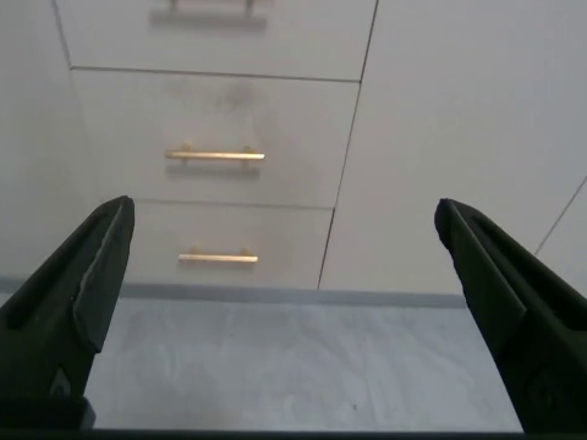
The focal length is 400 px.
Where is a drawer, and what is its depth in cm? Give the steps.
Location: (300, 38)
Endpoints: (66, 40), (367, 40)
Span in pixels = 367 - 66 = 301 px
Physical span ≈ 38.8 cm
Distance = focal length × physical span / span in pixels = 400 × 38.8 / 301 = 51.6 cm
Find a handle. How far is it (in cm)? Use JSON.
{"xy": [193, 256], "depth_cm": 77.0}
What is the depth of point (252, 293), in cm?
88.3
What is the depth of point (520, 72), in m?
0.542
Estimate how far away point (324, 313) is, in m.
0.879
